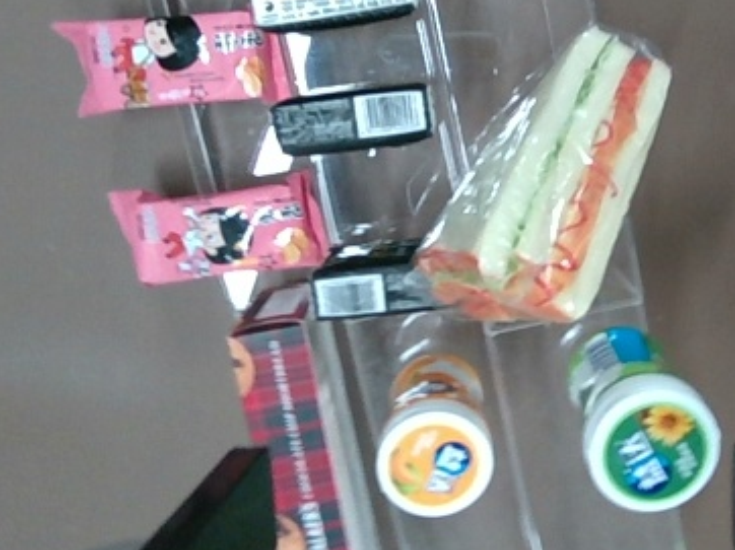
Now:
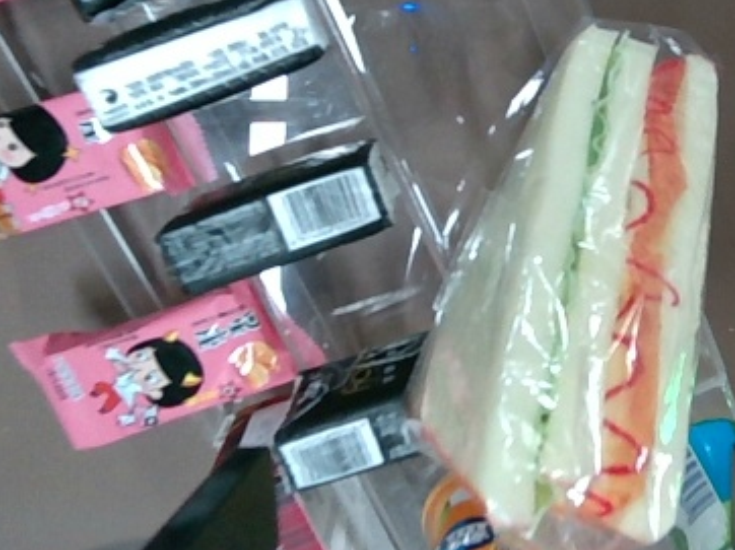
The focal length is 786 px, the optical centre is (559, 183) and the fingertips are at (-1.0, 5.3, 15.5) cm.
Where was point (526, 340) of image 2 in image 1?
[519, 181]
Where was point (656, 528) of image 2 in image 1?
[573, 314]
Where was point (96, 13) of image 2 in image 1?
out of view
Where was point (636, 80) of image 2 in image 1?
[617, 63]
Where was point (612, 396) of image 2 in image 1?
[563, 232]
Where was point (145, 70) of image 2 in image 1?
out of view
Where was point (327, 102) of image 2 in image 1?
[398, 54]
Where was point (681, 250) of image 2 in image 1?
[623, 166]
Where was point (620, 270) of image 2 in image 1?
[583, 165]
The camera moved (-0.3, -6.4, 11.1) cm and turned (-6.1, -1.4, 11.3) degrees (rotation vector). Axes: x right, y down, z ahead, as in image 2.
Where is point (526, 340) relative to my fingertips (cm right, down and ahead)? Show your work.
Same point in image 1: (519, 181)
Lens distortion: small
Without the rotation = (519, 181) rotated by (6.1, 1.4, -11.3) degrees = (530, 104)
Disparity in y = 104 - 340 = -236 px
Pixels from centre = 104 - 183 = -79 px
Depth = (focal length × move down - pixels from centre × move ahead) / disparity = (786 × (-6.4) - (-79) × 11.1) / (-236) = (-5030.4 - (-876.9)) / (-236) = -4153.5 / (-236) = 17.6 cm
Right of the camera = (x - centre x) × depth / focal length = (526 - 559) × 17.6 / 786 = -0.7 cm
Down from the camera = (y - centre y) × depth / focal length = (340 - 183) × 17.6 / 786 = 3.5 cm
Offset = (right, down, depth) - fingertips = (-0.7, 3.5, 17.6) - (-1.0, 5.3, 15.5) = (0.3, -1.8, 2.1) cm
Between the fingers? no
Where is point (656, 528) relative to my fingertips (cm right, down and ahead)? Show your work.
Same point in image 1: (573, 314)
Lens distortion: small
Without the rotation = (573, 314) rotated by (6.1, 1.4, -11.3) degrees = (609, 223)
Disparity in y = 223 - 528 = -305 px
Pixels from centre = 223 - 183 = 40 px
Depth = (focal length × move down - pixels from centre × move ahead) / disparity = (786 × (-6.4) - 40 × 11.1) / (-305) = (-5030.4 - 444) / (-305) = -5474.4 / (-305) = 17.9 cm
Right of the camera = (x - centre x) × depth / focal length = (656 - 559) × 17.9 / 786 = 2.2 cm
Down from the camera = (y - centre y) × depth / focal length = (528 - 183) × 17.9 / 786 = 7.9 cm
Offset = (right, down, depth) - fingertips = (2.2, 7.9, 17.9) - (-1.0, 5.3, 15.5) = (3.2, 2.6, 2.4) cm
Between the fingers? no
